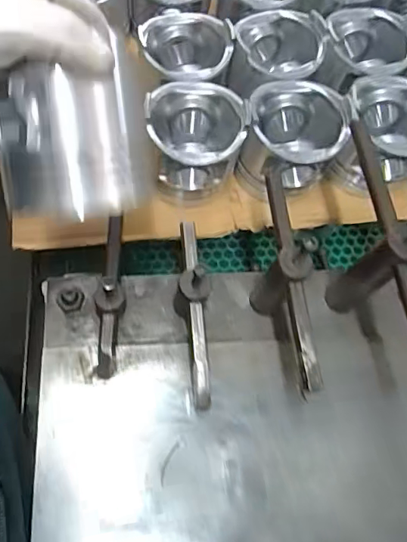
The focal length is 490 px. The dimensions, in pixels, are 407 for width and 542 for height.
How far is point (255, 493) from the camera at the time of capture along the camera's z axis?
1.136ft

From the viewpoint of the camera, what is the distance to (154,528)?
0.331m

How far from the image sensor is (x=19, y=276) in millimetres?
1240

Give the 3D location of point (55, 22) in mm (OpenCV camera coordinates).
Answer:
(-65, -109, 194)

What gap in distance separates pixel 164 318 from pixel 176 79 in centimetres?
20.3

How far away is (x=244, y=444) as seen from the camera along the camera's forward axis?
0.353 metres

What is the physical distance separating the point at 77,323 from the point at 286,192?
21.4 centimetres

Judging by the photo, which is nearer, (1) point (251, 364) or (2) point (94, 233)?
(1) point (251, 364)

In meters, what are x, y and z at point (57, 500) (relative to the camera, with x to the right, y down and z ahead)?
(-0.095, 0.143, 0.327)

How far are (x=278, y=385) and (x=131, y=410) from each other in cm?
10.6

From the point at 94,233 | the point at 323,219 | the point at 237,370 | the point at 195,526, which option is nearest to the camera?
the point at 195,526

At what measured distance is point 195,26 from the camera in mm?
437

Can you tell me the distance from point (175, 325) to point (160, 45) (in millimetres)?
263

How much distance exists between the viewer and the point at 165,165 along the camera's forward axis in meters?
0.399

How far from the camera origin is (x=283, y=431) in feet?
1.182

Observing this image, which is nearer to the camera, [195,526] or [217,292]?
[195,526]

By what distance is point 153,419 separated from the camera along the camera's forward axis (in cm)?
35.2

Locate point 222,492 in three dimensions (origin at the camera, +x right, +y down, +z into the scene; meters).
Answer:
(0.009, 0.139, 0.343)

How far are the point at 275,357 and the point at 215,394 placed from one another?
0.174 ft

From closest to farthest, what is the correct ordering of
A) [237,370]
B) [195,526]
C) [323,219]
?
[195,526] → [237,370] → [323,219]

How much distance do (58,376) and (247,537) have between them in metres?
0.158

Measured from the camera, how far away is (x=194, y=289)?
0.346m
